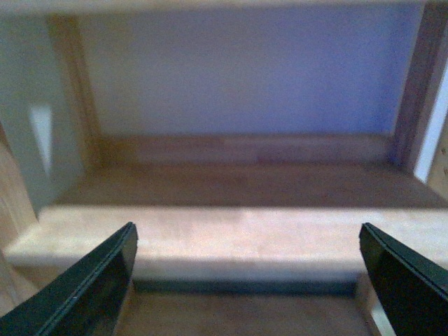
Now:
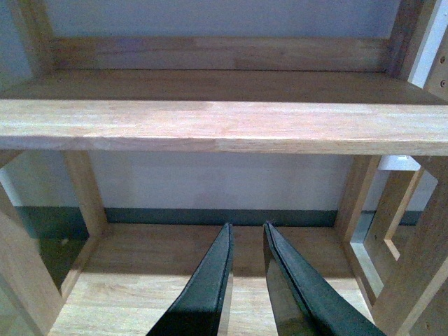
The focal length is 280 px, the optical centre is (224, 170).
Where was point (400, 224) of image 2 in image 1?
hidden
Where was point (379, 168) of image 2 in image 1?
hidden
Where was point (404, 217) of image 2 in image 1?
hidden
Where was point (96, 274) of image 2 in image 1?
hidden
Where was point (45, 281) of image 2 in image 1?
hidden
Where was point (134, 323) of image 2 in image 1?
out of view
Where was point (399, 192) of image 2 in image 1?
hidden
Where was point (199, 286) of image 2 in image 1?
on the gripper
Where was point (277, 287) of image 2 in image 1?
on the gripper
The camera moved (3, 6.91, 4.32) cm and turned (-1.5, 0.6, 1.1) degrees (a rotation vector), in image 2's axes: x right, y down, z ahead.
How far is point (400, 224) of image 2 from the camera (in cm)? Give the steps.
Same point in image 1: hidden, so can't triangulate
Depth by eye ≈ 68.9 cm
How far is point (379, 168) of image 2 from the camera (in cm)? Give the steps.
Same point in image 1: hidden, so can't triangulate
Depth by eye ≈ 58.4 cm
